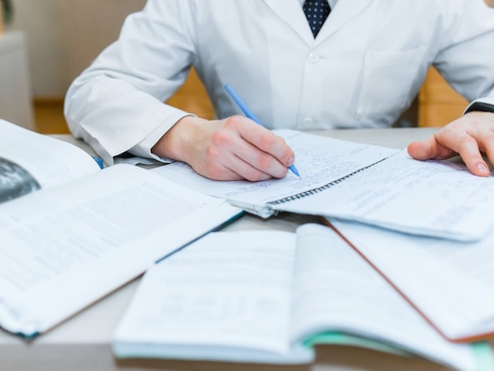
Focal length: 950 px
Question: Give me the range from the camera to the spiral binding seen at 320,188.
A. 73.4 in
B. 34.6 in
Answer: B

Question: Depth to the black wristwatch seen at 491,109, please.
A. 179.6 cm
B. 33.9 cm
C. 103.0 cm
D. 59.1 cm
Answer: C

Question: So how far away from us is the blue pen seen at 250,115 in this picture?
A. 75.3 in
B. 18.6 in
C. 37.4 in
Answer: C

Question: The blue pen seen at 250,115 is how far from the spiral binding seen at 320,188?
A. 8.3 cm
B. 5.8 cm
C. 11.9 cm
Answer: C

